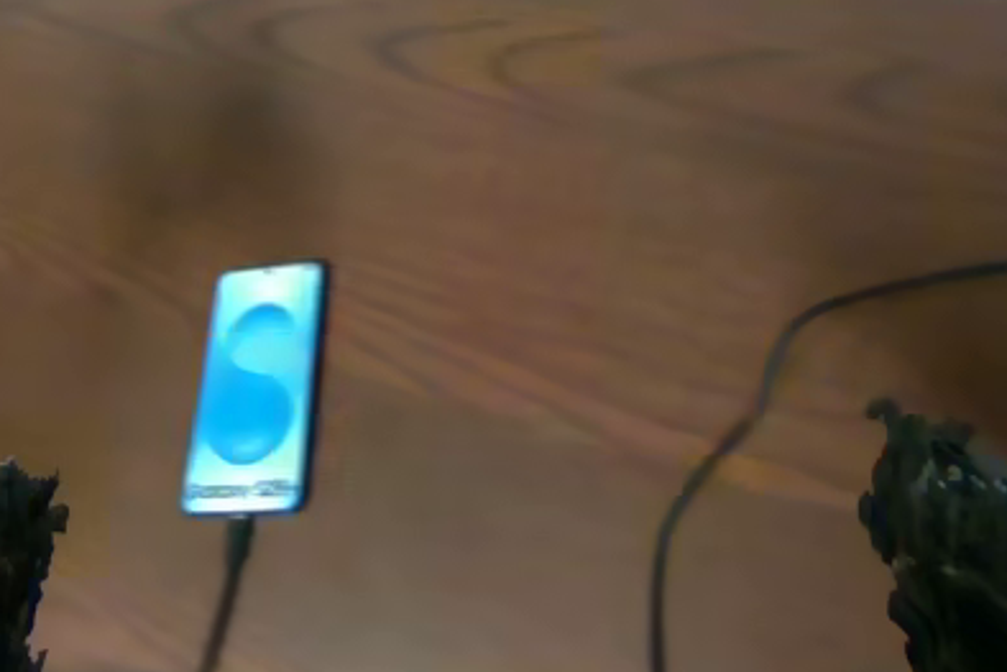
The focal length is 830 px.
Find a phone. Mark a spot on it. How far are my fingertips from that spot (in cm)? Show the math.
Where the fingertips would meet: at (427, 520), depth ≈ 9.5 cm
Phone: at (259, 389), depth ≈ 49.9 cm
Ahead = object depth − fingertip depth = 49.9 − 9.5 = 40.4 cm
Right of the fingertips ≈ -10.2 cm
Down from the fingertips ≈ 7.0 cm
Total distance = √(ahead² + right² + down²) = √(40.4² + (-10.2)² + 7.0²) = 42.3 cm
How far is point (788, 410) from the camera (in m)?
0.427
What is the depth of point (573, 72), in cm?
57.7
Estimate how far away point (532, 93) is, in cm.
57.6
